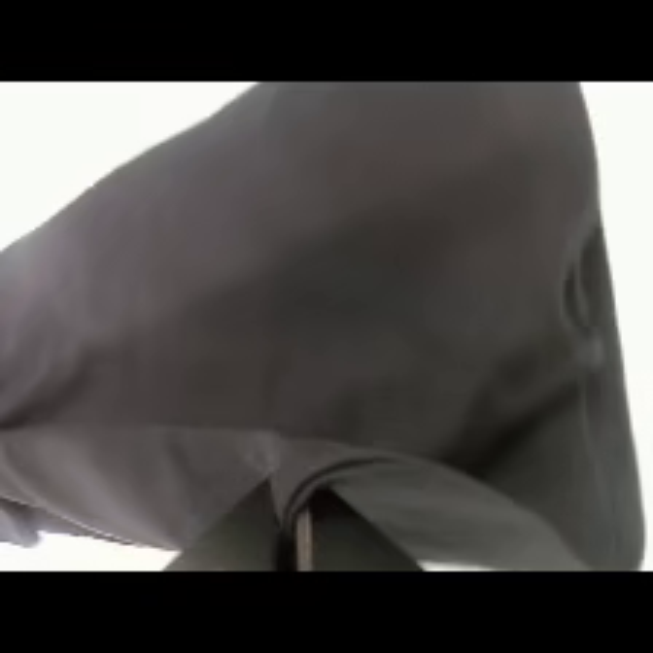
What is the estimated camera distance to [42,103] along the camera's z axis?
37.5 cm

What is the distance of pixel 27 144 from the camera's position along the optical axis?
0.395 m

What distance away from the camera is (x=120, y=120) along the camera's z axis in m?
0.332

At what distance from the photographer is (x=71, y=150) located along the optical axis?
36.8 cm

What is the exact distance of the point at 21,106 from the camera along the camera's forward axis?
389 millimetres
